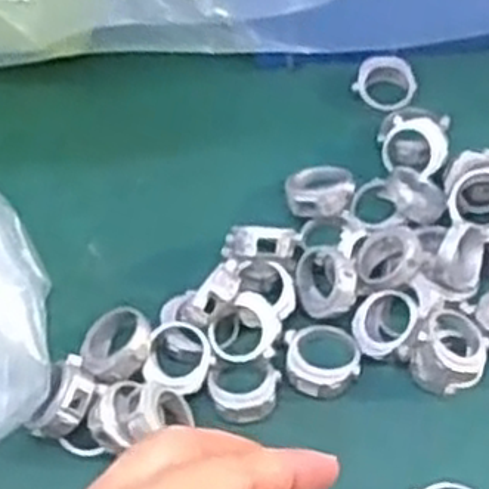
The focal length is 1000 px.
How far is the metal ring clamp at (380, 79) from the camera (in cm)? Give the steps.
Endpoints: (350, 84), (417, 84)
Physical size ≈ 3.0 cm
Size in pixels = 417 − 350 = 67 px
Depth = focal length × physical size / size in pixels = 1000 × 3.0 / 67 = 44.8 cm
